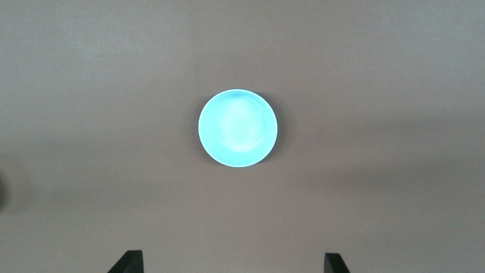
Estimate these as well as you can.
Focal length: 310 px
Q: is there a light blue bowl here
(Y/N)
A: Y
